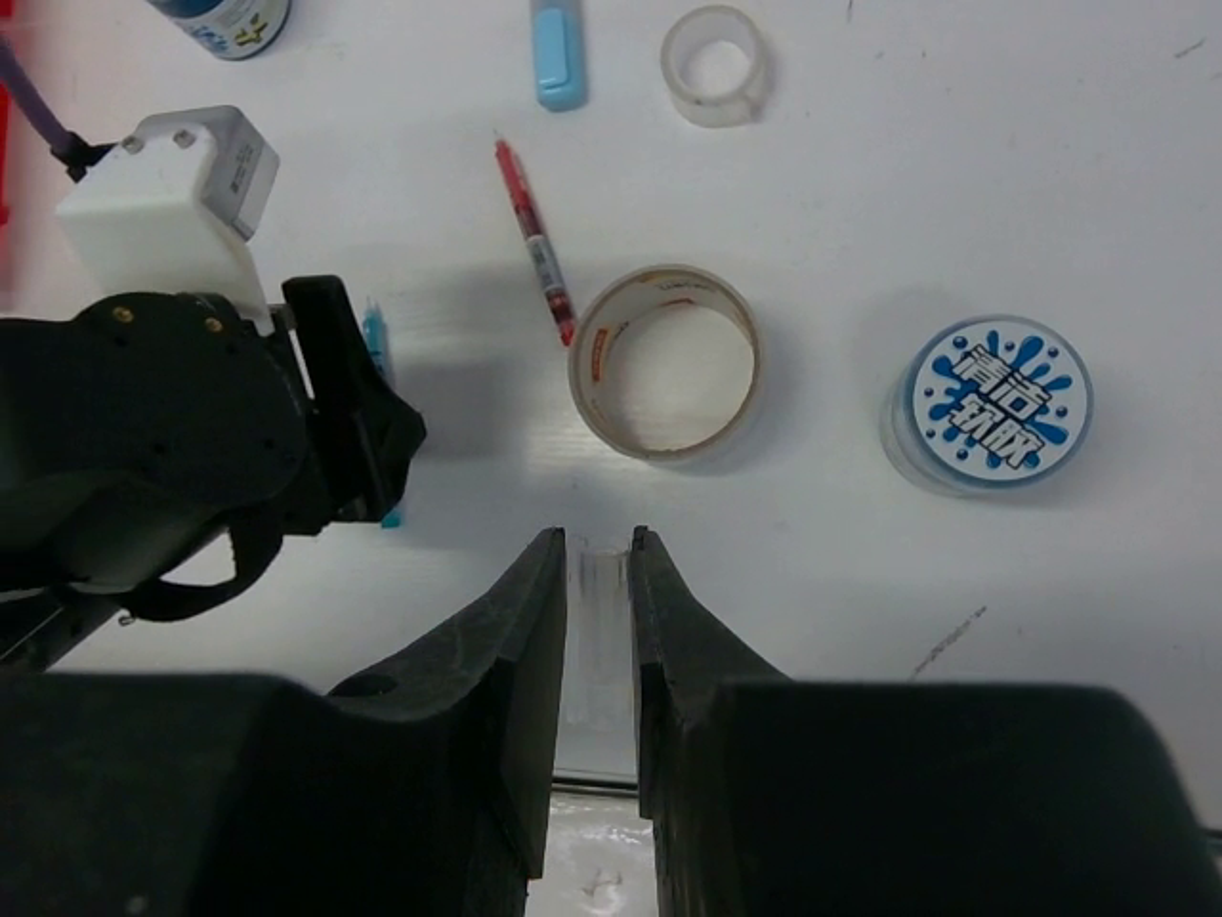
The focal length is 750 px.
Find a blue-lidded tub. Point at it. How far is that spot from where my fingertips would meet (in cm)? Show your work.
Where the fingertips would meet: pixel (597, 549), depth ≈ 14.9 cm
Blue-lidded tub: pixel (986, 415), depth ≈ 26.7 cm
Ahead = object depth - fingertip depth = 26.7 - 14.9 = 11.8 cm
Right of the fingertips ≈ 13.4 cm
Down from the fingertips ≈ -3.2 cm
Straight-line distance = sqrt(ahead^2 + right^2 + down^2) = sqrt(11.8^2 + 13.4^2 + (-3.2)^2) = 18.1 cm
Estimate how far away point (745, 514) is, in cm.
35.0
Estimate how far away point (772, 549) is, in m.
0.346
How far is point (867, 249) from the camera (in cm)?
34.8
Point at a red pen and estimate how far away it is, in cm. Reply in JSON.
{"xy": [548, 276], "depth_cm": 37.1}
